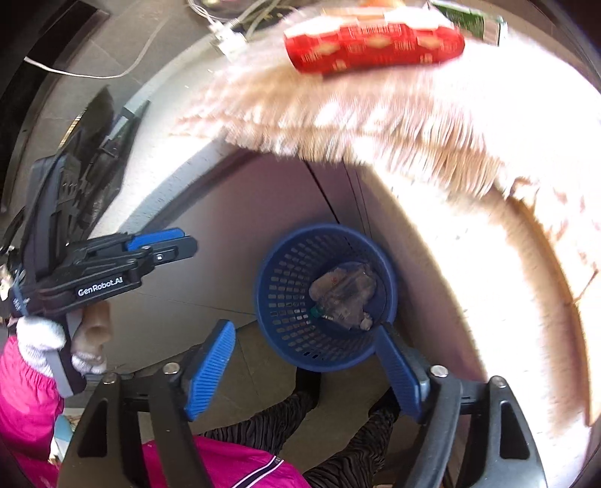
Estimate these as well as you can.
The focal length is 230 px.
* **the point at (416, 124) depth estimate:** 11.0 centimetres
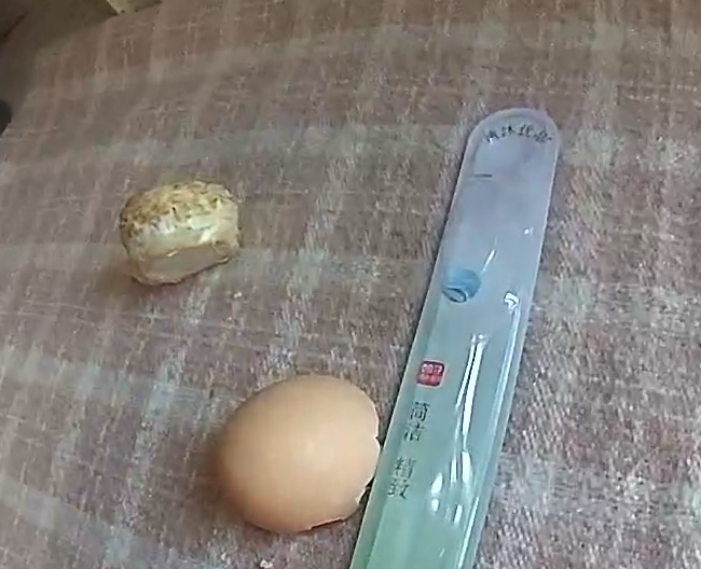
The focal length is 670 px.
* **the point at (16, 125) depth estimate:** 33.2 centimetres
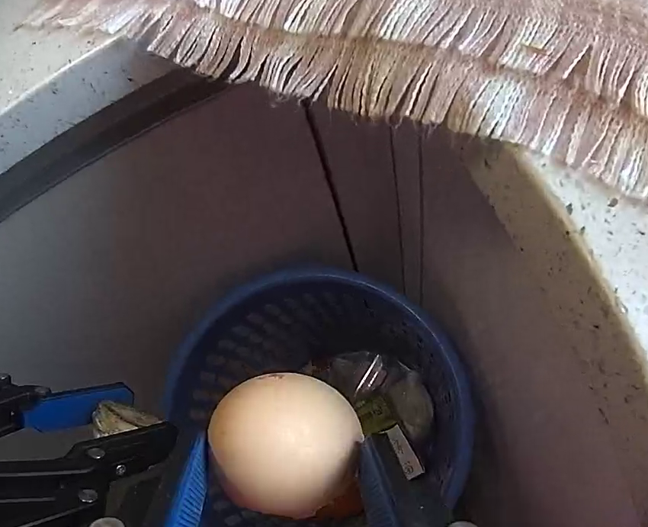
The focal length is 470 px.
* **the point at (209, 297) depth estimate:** 41.5 centimetres
